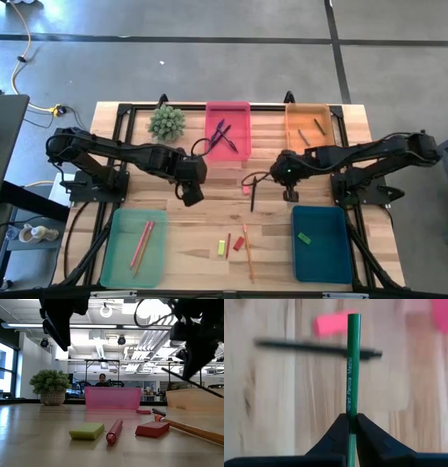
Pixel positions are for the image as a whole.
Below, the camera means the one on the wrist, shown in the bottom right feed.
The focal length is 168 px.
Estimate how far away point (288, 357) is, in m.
0.191
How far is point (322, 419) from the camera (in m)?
0.186
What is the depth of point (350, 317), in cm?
8.5
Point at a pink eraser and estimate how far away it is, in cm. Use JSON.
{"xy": [331, 322], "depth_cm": 19.6}
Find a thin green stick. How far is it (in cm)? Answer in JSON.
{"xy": [353, 360], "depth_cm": 9.0}
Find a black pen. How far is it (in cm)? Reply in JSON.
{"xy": [318, 347], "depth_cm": 19.3}
